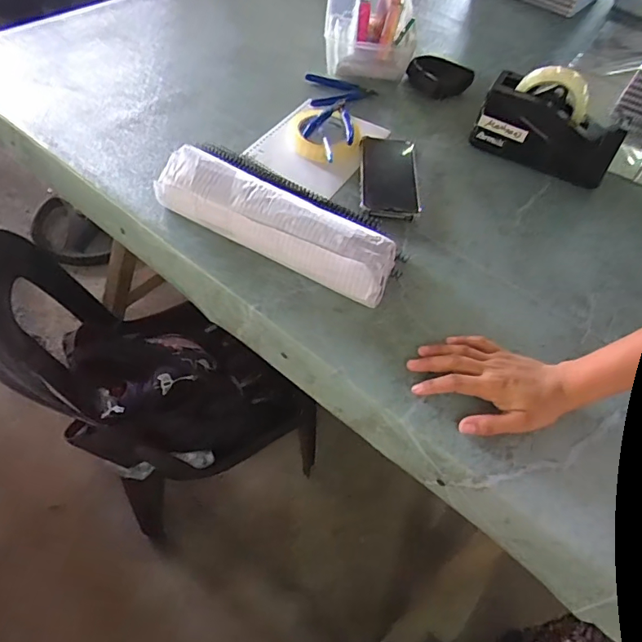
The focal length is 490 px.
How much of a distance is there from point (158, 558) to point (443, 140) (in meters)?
1.075

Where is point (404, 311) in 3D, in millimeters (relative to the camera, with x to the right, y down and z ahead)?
(96, -11, 564)

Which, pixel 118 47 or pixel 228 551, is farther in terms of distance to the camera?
pixel 228 551

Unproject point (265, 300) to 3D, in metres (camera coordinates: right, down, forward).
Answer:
(-0.062, -0.023, 0.545)

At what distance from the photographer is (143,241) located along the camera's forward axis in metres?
0.619

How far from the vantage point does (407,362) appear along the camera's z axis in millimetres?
509

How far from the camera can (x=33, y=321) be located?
1.466 m

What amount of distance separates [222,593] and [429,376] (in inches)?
35.53

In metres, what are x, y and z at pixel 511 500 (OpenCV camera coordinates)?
(0.175, 0.165, 0.448)

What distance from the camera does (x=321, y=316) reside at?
0.543m

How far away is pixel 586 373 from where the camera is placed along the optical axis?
0.479 metres

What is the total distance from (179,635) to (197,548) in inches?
6.89

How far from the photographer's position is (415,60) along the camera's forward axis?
34.50 inches

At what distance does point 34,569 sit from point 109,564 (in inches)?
6.36

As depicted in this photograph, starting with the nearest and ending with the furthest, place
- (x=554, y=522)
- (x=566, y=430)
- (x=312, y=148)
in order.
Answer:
1. (x=554, y=522)
2. (x=566, y=430)
3. (x=312, y=148)

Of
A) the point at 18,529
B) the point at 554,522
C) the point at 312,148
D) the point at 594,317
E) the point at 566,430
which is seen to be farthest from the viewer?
the point at 18,529

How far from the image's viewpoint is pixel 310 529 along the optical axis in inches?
48.26

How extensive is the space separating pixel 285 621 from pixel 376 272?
95.3 centimetres

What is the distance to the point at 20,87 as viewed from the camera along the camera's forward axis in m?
0.740

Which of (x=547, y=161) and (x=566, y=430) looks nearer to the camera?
(x=566, y=430)

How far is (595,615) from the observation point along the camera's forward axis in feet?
1.474

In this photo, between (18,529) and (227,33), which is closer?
(227,33)

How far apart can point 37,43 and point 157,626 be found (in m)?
1.157
